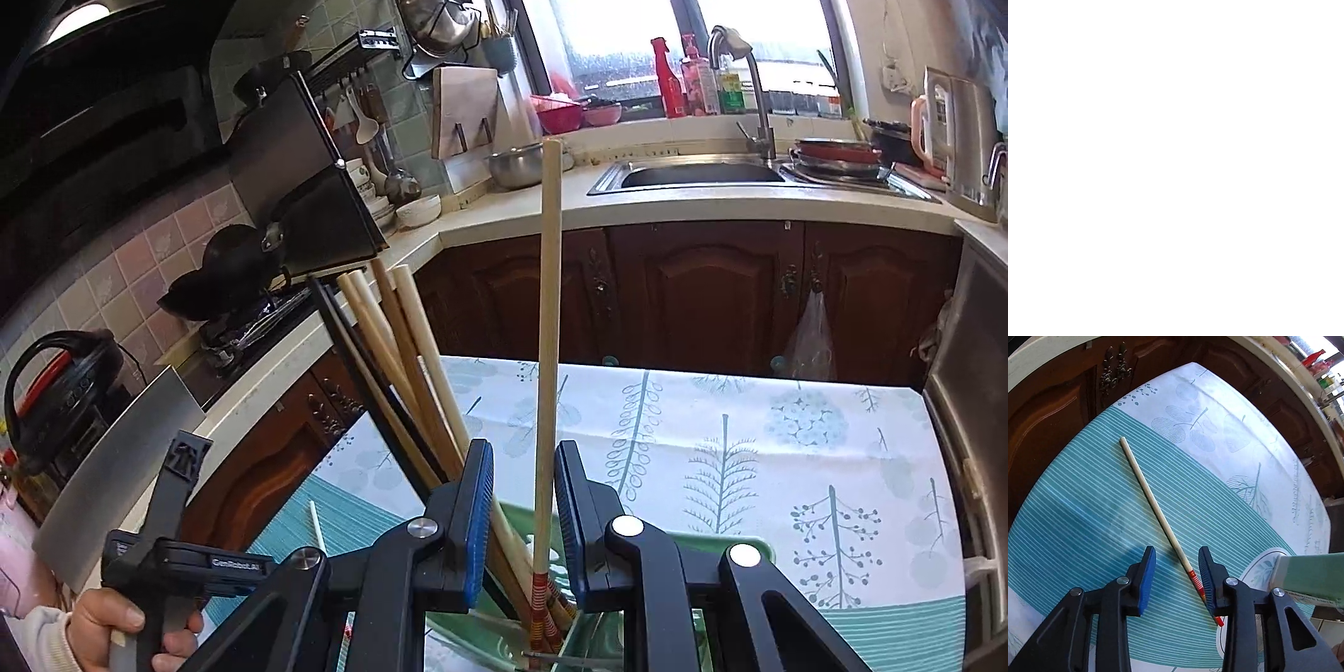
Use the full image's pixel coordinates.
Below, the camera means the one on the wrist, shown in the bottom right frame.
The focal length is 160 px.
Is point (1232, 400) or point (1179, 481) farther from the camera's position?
point (1232, 400)

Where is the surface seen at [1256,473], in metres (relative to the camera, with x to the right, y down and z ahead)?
(0.127, -0.049, 0.225)

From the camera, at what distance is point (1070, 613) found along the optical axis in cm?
4.8

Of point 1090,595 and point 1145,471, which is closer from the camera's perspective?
point 1090,595

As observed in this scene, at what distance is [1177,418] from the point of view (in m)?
0.189

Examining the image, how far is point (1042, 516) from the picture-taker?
105 millimetres

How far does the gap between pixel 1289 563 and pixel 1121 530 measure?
0.751 feet

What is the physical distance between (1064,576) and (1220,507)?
182 millimetres

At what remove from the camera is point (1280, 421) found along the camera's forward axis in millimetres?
538

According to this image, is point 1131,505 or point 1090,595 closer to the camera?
point 1090,595

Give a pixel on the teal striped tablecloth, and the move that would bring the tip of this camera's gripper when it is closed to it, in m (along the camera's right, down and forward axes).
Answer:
[1072,517], offset (-0.088, -0.030, -0.011)

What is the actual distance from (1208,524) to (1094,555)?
120mm

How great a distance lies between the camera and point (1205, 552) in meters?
0.109

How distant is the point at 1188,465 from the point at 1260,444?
0.566 ft

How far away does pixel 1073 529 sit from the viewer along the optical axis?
116mm

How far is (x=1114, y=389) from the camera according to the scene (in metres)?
0.279

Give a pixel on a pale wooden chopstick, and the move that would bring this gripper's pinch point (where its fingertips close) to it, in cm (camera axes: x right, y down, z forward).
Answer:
(1150, 497), offset (-2.2, -4.6, 1.7)

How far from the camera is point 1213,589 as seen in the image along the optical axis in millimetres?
75

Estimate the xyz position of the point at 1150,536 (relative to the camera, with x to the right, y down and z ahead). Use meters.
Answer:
(-0.024, 0.030, 0.144)
